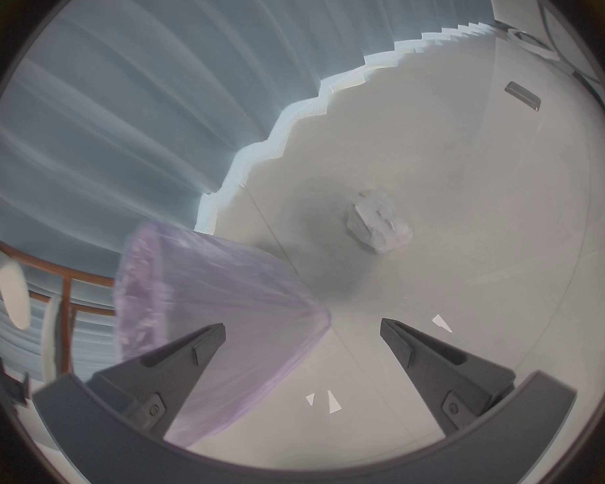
The spot at pixel (390,170) appears at a camera distance of 28.4 cm.
From the camera's viewpoint, the closer of the spot at pixel (367,295) and the spot at pixel (382,169) is the spot at pixel (367,295).
In this image, the depth of the spot at pixel (436,149) is roughly 24.7 cm.
In this image, the depth of the spot at pixel (352,268) is roughly 27.1 cm.
The distance from the camera to the spot at pixel (366,111) is 35.1 cm.
